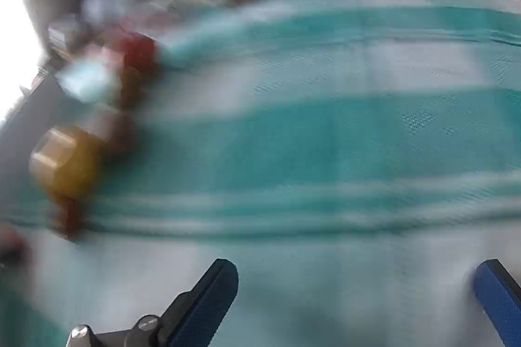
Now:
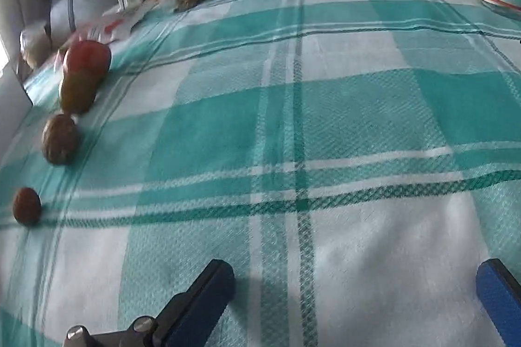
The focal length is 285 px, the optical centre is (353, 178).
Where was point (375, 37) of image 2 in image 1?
[445, 47]
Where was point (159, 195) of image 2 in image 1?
[231, 206]
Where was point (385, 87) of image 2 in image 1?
[465, 102]
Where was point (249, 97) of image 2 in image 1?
[324, 105]
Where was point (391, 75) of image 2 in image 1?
[468, 90]
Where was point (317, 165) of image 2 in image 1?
[406, 183]
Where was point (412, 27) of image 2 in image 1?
[480, 38]
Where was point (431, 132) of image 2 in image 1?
[512, 153]
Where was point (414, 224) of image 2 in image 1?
[501, 248]
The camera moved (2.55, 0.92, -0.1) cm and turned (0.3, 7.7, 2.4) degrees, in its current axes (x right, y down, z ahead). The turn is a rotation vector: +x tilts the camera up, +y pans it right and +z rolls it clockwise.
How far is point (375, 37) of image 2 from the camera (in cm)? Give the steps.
Match in image 1: (445, 47)
Lens distortion: too large to triangulate
Depth ≈ 22.4 cm
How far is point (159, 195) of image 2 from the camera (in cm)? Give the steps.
Match in image 1: (231, 206)
Lens distortion: too large to triangulate
Depth ≈ 13.2 cm
